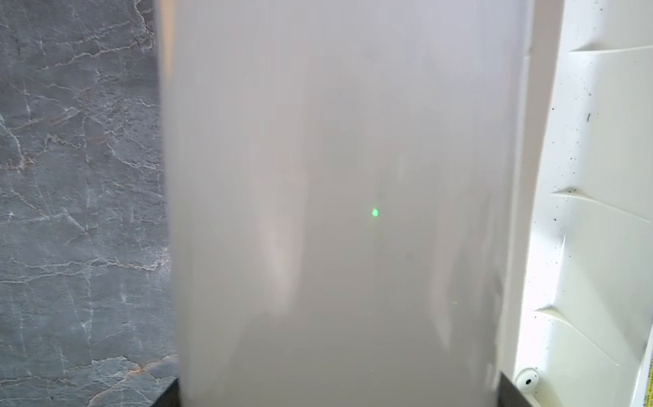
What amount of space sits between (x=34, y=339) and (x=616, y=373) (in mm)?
340

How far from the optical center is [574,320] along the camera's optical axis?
221 mm

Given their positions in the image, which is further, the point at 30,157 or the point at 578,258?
the point at 578,258

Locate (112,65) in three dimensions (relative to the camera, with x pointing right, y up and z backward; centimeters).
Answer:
(-10.8, 6.6, -17.2)

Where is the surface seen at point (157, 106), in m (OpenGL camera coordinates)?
(-0.089, 0.049, -0.180)

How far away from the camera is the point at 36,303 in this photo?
20.1 cm

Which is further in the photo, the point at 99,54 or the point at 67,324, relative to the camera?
the point at 67,324

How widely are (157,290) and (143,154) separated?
0.251ft

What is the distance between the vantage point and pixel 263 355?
65mm

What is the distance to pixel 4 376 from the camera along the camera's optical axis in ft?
0.691

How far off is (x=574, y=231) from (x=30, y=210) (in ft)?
1.045

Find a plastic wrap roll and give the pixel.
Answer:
(328, 155)

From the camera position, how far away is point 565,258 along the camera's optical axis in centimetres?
22.2

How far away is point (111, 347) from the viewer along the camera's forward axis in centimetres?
21.4

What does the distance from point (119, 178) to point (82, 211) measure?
0.027 m

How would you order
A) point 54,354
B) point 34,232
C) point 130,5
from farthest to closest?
1. point 54,354
2. point 34,232
3. point 130,5

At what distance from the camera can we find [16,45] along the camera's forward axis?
0.164 meters

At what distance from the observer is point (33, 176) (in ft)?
0.598
